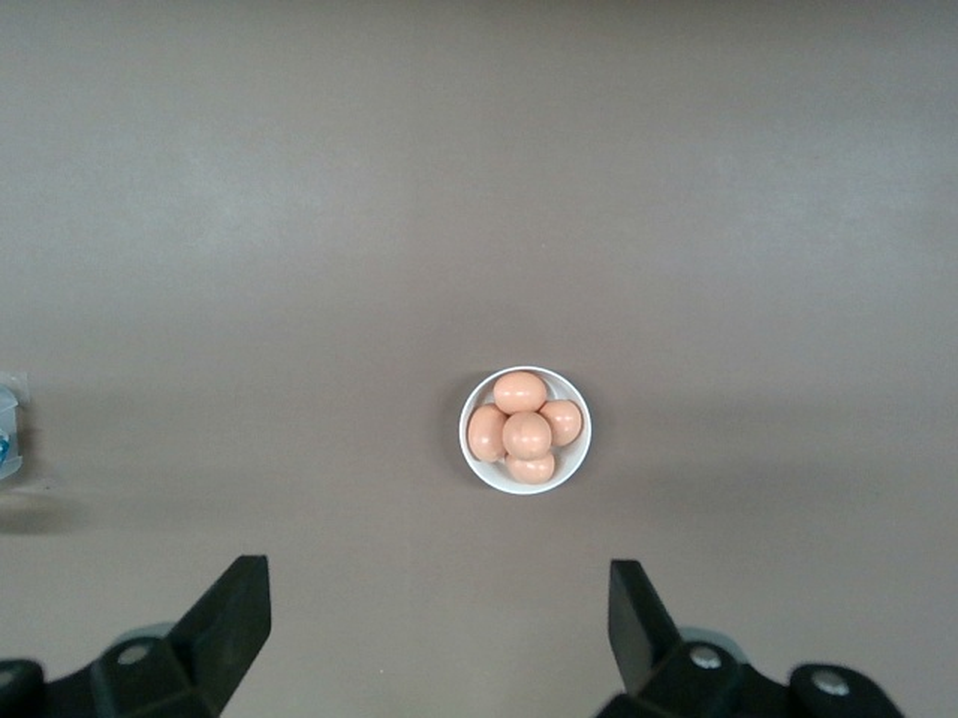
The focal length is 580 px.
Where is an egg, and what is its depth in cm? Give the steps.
Position in the image: (520, 389)
Endpoints: (495, 395), (545, 388)
Size in pixels = sqrt((545 - 495)**2 + (395 - 388)**2) = 50 px
True size ~ 4.6 cm
Depth = focal length * true size / size in pixels = 580 * 4.6 / 50 = 53.4 cm
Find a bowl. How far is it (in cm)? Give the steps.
Position in the image: (571, 456)
Endpoints: (460, 430), (590, 430)
Size in pixels = 590 - 460 = 130 px
True size ~ 11.8 cm
Depth = focal length * true size / size in pixels = 580 * 11.8 / 130 = 52.6 cm
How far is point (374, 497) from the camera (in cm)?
57.7
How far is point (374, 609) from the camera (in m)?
0.592
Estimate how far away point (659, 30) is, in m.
0.514
